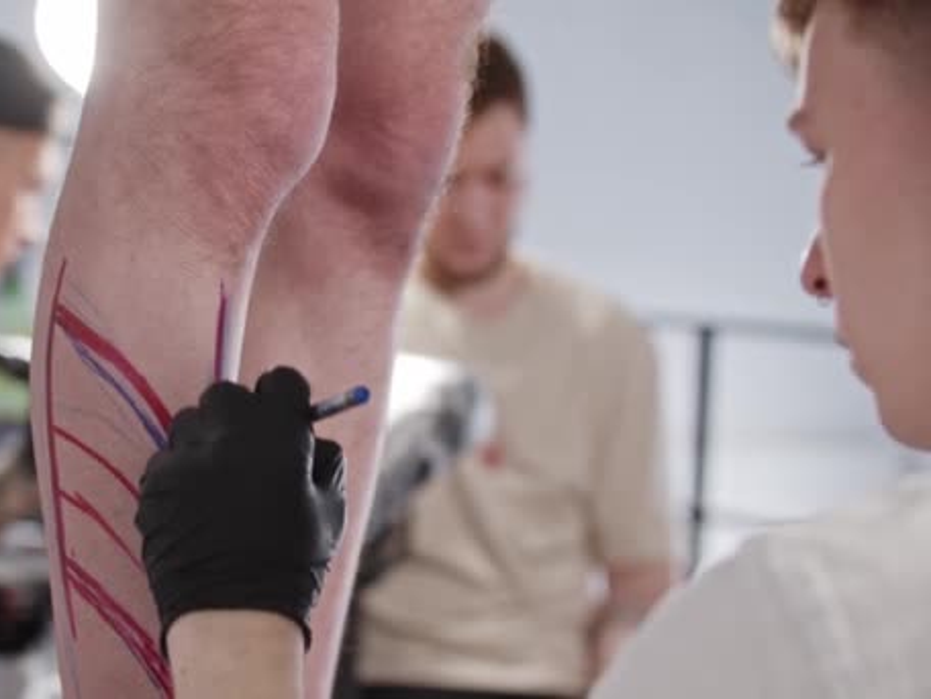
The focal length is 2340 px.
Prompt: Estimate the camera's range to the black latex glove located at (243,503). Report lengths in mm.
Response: 1313 mm

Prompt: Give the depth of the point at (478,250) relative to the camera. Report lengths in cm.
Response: 256.5 cm

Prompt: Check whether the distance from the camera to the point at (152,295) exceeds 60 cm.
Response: yes

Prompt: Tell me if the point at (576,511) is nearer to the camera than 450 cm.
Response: yes

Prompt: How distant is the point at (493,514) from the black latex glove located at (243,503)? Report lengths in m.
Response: 1.203 m

